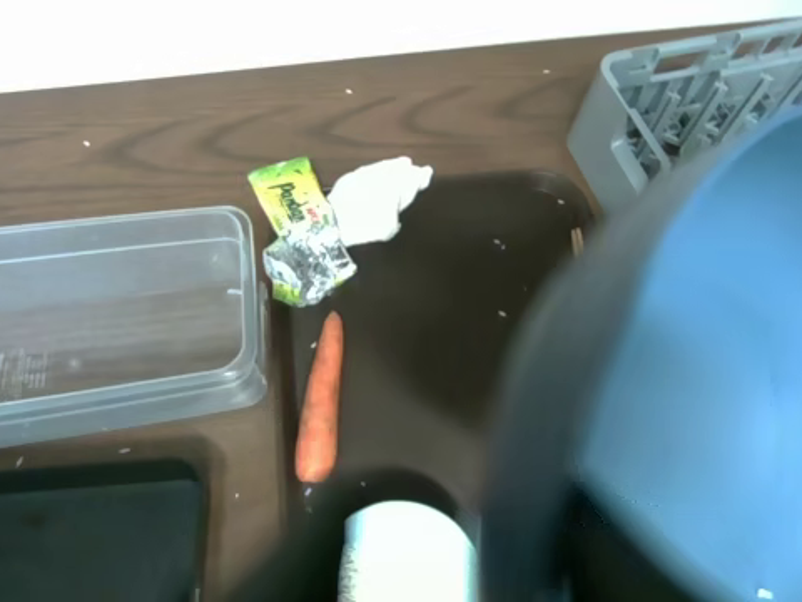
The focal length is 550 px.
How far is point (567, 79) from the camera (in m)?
0.62
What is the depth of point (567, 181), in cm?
55.1
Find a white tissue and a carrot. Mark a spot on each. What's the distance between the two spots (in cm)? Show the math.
White tissue: pixel (373, 193), depth ~ 49.6 cm
Carrot: pixel (318, 437), depth ~ 39.3 cm
Offset in the image plane ~ 19.9 cm
Depth offset = 49.6 - 39.3 = 10.3 cm
Straight-line distance = sqrt(offset in the image plane**2 + depth offset**2) = sqrt(19.9**2 + 10.3**2) = 22.4 cm
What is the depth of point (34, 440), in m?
0.40
